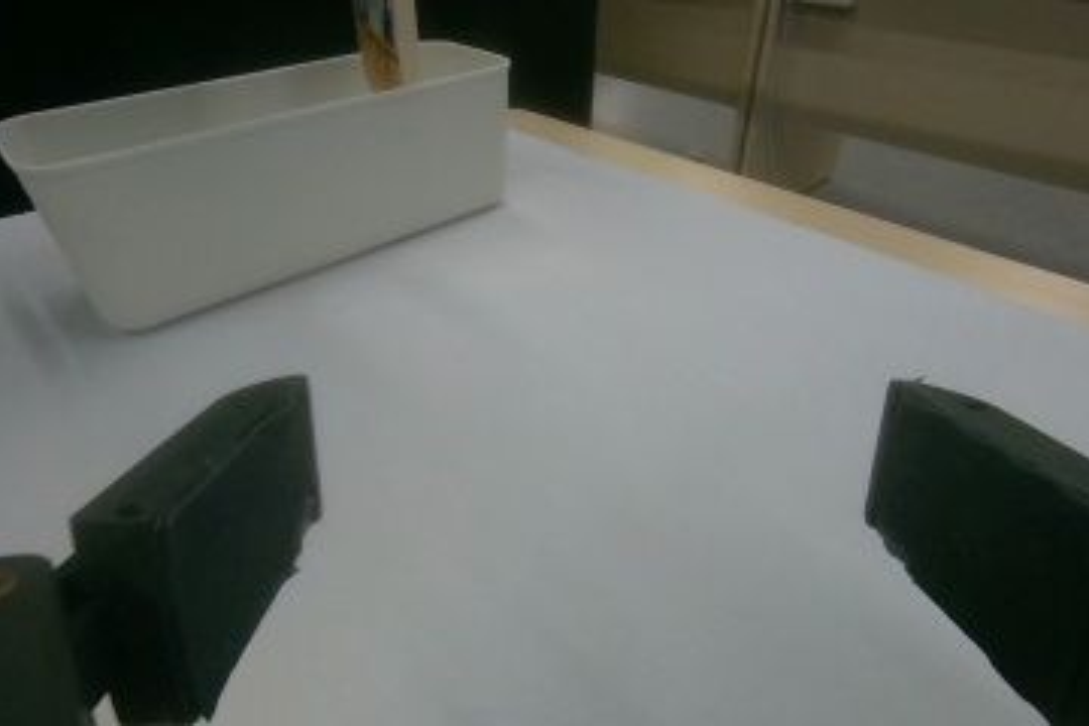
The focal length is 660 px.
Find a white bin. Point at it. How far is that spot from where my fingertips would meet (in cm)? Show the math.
Where the fingertips would meet: pixel (583, 401), depth ~ 11.2 cm
White bin: pixel (210, 189), depth ~ 33.0 cm
Forward = object depth - fingertip depth = 33.0 - 11.2 = 21.8 cm
Right of the fingertips ~ -17.1 cm
Down from the fingertips ~ -9.4 cm
Total distance = sqrt(forward**2 + right**2 + down**2) = sqrt(21.8**2 + (-17.1)**2 + (-9.4)**2) = 29.3 cm
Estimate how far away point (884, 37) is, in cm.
142.5
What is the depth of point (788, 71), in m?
1.604
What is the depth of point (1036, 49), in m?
1.258
